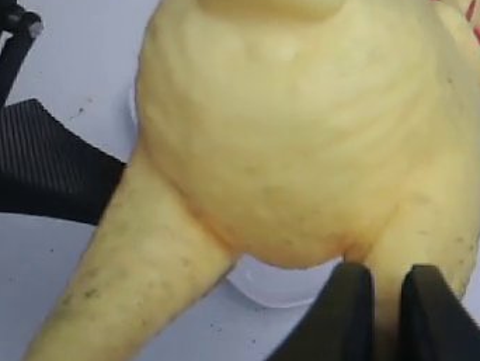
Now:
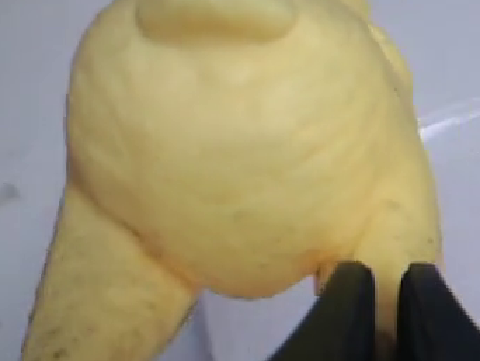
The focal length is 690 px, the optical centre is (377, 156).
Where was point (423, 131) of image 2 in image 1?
hidden
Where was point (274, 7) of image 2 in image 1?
moved
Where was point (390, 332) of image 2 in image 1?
on the gripper
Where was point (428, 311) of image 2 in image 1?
on the gripper
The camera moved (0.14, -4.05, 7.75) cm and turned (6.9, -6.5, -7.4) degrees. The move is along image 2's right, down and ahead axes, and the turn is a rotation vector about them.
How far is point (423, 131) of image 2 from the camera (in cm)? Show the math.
Match in image 1: hidden, so can't triangulate
Depth by eye ≈ 49.3 cm
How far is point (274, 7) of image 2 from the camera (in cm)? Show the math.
Match in image 1: it moved, so can't triangulate
Depth by eye ≈ 11.5 cm
